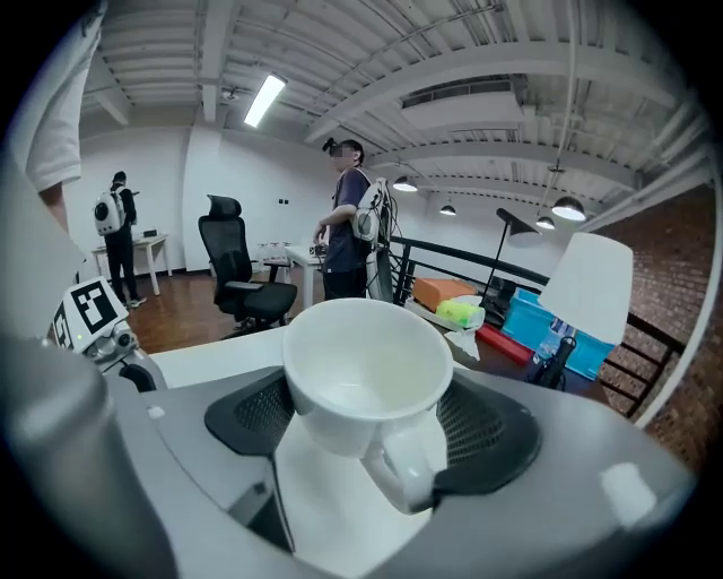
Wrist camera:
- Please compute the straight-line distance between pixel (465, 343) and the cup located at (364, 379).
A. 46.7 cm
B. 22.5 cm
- A
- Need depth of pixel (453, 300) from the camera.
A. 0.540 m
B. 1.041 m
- A
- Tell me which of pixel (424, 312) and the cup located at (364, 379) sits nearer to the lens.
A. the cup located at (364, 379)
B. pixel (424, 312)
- A
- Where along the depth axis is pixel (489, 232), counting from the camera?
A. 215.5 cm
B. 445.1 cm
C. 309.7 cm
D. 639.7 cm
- B
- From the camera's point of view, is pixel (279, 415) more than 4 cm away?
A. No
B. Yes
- B
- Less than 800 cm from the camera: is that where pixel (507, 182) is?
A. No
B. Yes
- B
